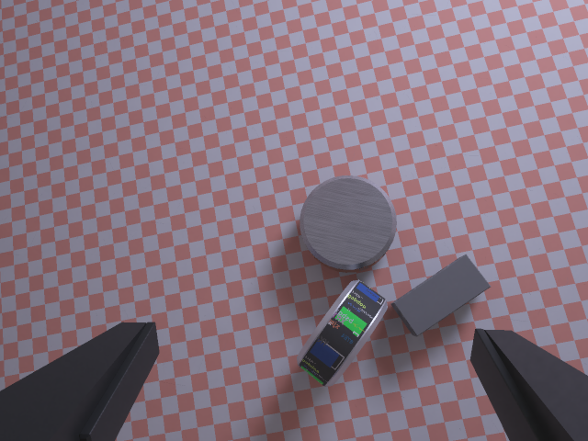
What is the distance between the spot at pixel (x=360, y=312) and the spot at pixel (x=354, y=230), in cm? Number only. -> 8.4
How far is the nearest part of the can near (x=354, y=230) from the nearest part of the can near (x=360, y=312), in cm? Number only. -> 1.1
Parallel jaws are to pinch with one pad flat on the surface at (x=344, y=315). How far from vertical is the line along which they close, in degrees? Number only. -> 16
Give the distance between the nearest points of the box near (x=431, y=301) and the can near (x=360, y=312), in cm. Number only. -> 0.8
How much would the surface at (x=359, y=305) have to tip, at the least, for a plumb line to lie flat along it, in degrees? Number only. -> 54
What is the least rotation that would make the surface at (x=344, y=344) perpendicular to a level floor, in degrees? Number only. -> 84
